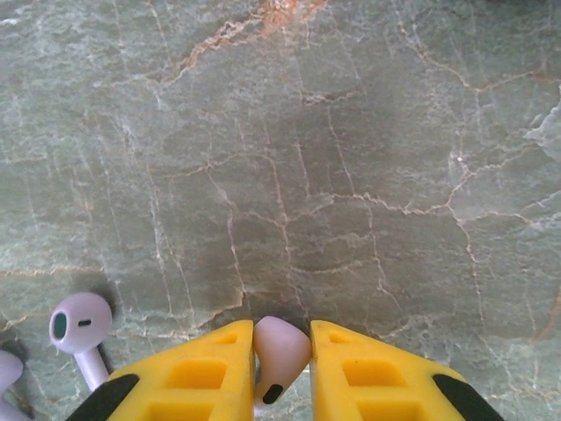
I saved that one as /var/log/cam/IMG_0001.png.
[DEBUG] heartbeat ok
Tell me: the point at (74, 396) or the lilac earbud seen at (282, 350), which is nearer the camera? the lilac earbud seen at (282, 350)
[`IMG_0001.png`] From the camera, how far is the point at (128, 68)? 85 millimeters
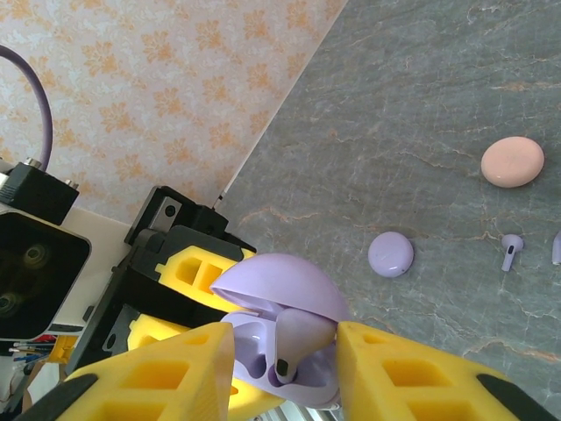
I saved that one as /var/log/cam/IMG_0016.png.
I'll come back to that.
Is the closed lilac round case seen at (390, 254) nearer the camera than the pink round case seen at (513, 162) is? no
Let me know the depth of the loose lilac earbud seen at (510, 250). 291 millimeters
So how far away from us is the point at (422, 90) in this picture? 434 millimeters
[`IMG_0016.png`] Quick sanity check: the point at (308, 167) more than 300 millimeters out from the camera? yes
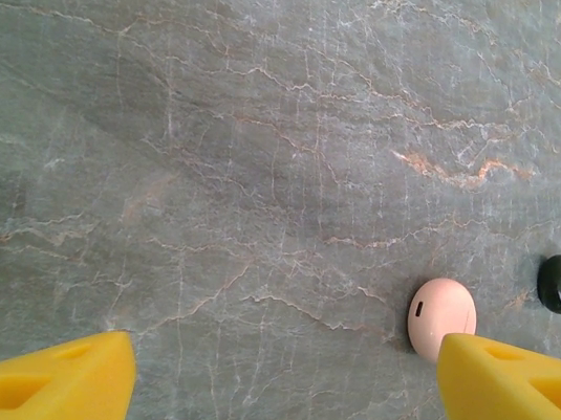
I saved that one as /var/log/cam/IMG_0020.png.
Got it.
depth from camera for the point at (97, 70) 140 millimeters
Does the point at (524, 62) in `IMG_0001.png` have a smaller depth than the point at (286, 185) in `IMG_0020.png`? yes
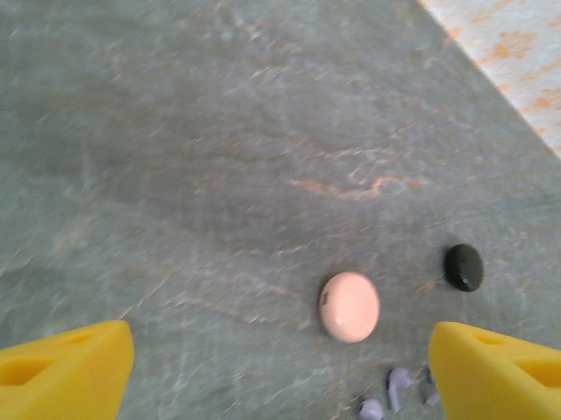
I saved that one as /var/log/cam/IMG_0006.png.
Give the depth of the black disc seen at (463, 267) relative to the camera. 339 millimeters
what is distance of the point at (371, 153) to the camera 315 millimeters
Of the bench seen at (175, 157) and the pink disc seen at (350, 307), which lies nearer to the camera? the bench
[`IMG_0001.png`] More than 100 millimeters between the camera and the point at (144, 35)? no
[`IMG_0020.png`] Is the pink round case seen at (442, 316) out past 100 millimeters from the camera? yes
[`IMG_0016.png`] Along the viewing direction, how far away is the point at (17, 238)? 113 millimeters
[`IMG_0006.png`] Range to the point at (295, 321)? 237 millimeters
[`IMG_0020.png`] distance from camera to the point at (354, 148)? 214 millimeters
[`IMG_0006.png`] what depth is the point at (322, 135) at 283 millimeters
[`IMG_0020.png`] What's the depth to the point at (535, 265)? 341 millimeters
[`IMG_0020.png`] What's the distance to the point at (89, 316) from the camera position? 140 millimeters
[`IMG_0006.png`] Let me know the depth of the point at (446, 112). 412 millimeters
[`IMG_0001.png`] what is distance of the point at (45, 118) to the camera 91 millimeters
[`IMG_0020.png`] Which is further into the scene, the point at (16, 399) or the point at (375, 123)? the point at (375, 123)
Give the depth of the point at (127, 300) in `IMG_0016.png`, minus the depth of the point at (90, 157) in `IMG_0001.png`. 61 millimeters
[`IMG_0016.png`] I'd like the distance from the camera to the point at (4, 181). 124 millimeters
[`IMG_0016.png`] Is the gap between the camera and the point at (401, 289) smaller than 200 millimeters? no
